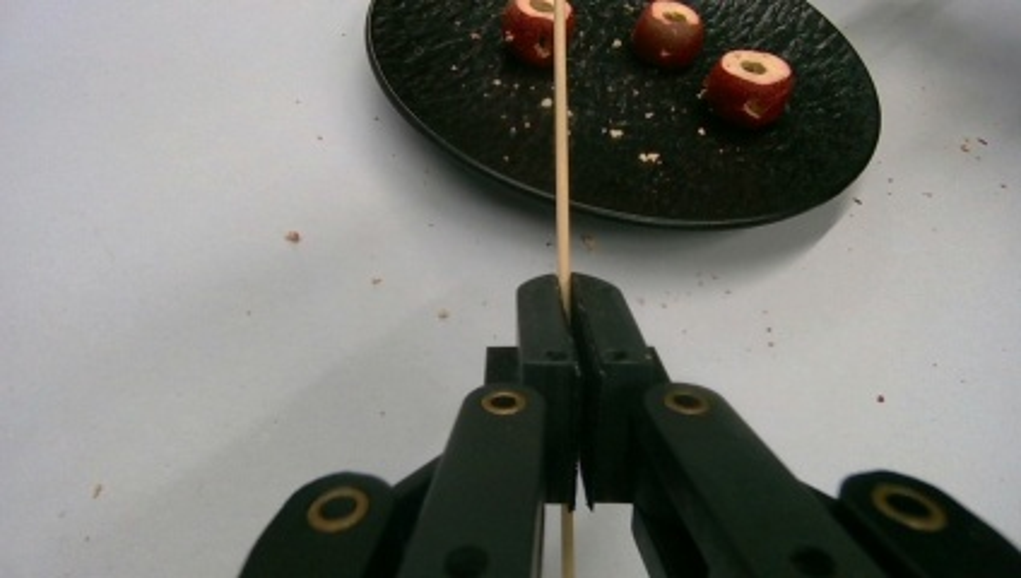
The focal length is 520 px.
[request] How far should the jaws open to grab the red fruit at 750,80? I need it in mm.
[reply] That'd be about 31 mm.
